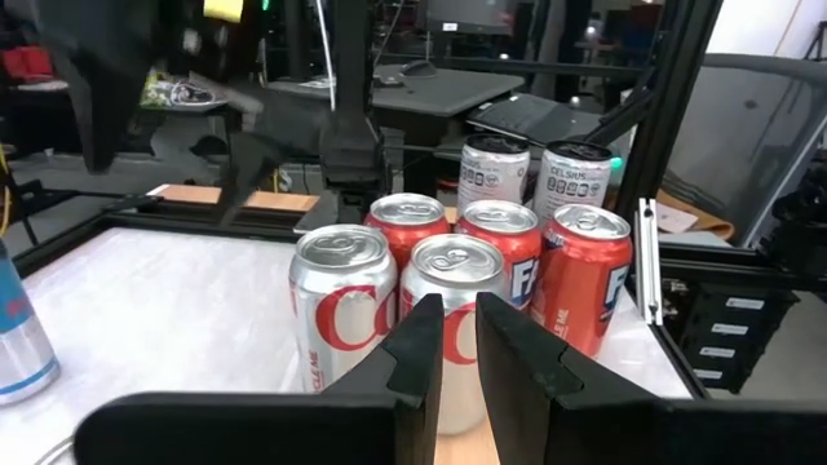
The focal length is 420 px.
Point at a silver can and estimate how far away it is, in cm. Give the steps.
Position in the image: (495, 154)
Edges: (460, 171), (525, 179)
Span in pixels = sqrt((525 - 460)**2 + (179 - 171)**2) = 65 px
Actual span ~ 5.4 cm
Distance from the camera = focal length * actual span / span in pixels = 420 * 5.4 / 65 = 34.9 cm
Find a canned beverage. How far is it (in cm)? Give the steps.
Position in the image: (343, 265)
Edges: (294, 312), (394, 300)
Span in pixels = sqrt((394 - 294)**2 + (312 - 300)**2) = 101 px
Actual span ~ 5.2 cm
Distance from the camera = focal length * actual span / span in pixels = 420 * 5.2 / 101 = 21.6 cm
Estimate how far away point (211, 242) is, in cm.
58.2
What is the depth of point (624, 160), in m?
0.53
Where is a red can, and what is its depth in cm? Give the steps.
Position in the image: (587, 256)
Edges: (540, 263), (620, 290)
Span in pixels = sqrt((620 - 540)**2 + (290 - 263)**2) = 84 px
Actual span ~ 5.8 cm
Distance from the camera = focal length * actual span / span in pixels = 420 * 5.8 / 84 = 29.0 cm
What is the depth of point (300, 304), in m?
0.21
